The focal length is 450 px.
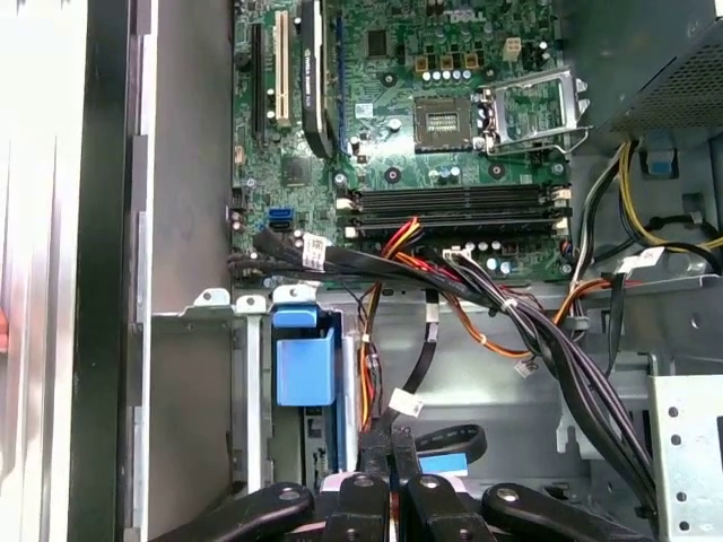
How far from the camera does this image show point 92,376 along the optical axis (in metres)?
0.17

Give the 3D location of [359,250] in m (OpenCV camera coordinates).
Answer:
(0.000, -0.018, 0.322)

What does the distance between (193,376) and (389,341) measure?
13.6 cm

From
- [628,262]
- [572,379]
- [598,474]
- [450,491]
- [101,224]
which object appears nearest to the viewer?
[450,491]

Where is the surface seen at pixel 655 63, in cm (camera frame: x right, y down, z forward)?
(14.9, -10.7, 22.4)

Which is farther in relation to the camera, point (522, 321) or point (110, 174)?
point (522, 321)

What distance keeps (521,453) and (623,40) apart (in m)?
0.27

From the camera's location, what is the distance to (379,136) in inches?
12.97

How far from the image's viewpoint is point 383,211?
31.7cm

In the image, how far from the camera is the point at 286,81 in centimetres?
32.3

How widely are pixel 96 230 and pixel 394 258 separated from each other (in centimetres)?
16.4

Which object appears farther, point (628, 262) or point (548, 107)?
point (548, 107)

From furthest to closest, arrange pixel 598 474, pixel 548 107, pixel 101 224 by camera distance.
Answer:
pixel 548 107 → pixel 598 474 → pixel 101 224

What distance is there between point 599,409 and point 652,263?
7.9cm

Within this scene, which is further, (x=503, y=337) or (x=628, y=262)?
(x=503, y=337)

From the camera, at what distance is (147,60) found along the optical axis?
0.609 feet

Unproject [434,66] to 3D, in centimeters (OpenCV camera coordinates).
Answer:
(5.5, -15.5, 32.9)

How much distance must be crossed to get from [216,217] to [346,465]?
7.56 inches

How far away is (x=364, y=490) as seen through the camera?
106 millimetres

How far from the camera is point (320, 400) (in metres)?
0.18

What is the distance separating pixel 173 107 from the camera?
24.6 cm

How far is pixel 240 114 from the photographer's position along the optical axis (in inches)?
13.27

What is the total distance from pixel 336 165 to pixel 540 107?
15.4 centimetres
